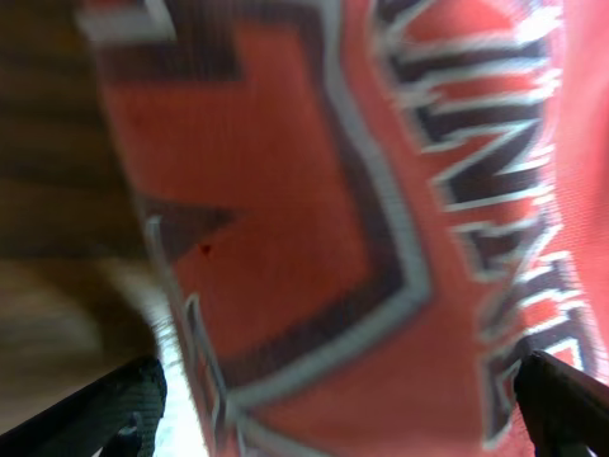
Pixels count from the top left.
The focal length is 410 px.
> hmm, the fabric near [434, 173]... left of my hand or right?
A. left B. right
B.
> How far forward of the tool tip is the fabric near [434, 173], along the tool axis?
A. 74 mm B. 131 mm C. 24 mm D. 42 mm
D.
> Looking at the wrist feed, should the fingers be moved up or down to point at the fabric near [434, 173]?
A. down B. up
B.
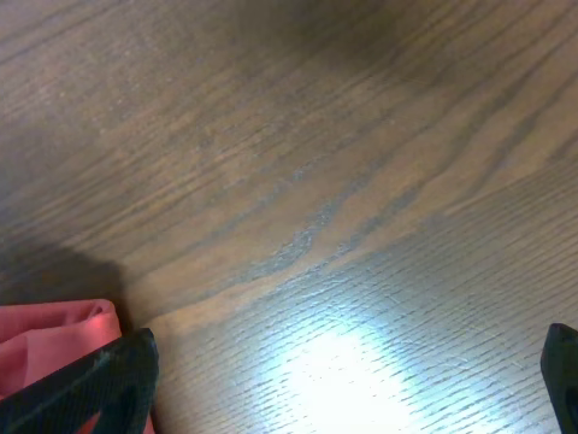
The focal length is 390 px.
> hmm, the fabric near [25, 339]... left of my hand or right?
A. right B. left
B.
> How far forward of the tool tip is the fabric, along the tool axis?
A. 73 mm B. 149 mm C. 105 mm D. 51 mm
C.
